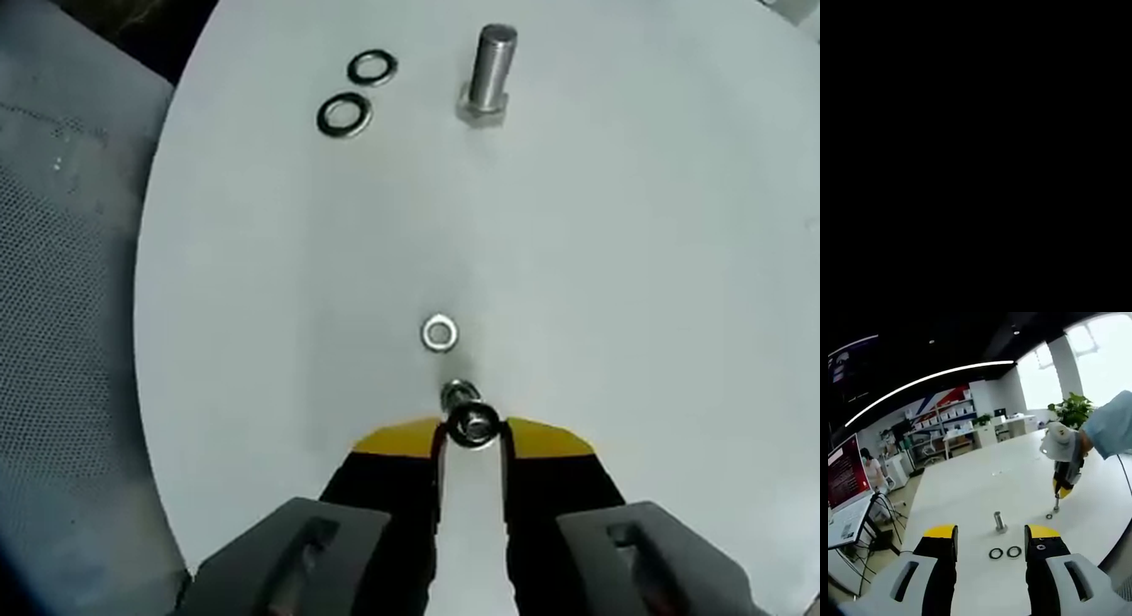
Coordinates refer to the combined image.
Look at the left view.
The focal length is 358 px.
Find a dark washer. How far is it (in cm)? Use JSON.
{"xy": [475, 424], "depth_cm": 11.9}
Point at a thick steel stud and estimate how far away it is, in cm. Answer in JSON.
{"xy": [489, 68], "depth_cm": 16.7}
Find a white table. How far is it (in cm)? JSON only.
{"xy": [660, 250], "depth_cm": 20.2}
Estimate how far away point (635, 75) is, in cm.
23.8
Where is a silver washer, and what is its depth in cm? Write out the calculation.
Pixel: (440, 332)
Edge pixels: (426, 320), (454, 348)
Size in pixels = sqrt((454 - 426)^2 + (348 - 320)^2) = 40 px
Physical size: about 2.1 cm
Distance from the camera = focal length * physical size / size in pixels = 358 * 2.1 / 40 = 18.8 cm
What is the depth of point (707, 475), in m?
0.170
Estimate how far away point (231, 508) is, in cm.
14.1
